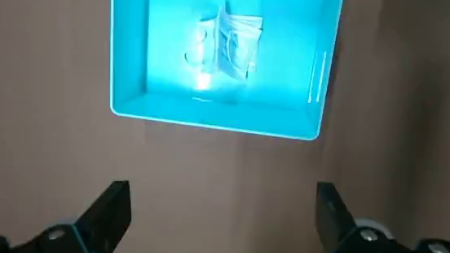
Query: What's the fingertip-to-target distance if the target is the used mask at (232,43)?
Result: 0.40 metres
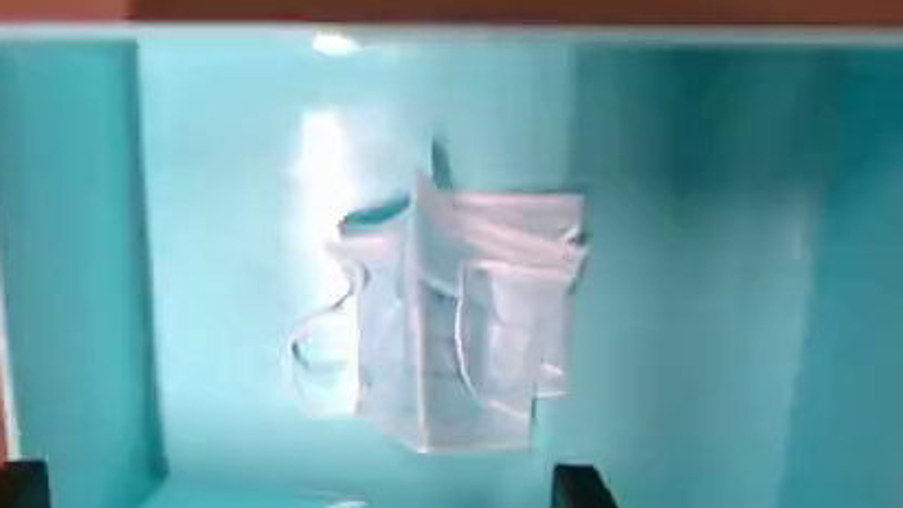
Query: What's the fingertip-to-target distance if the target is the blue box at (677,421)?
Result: 0.27 metres
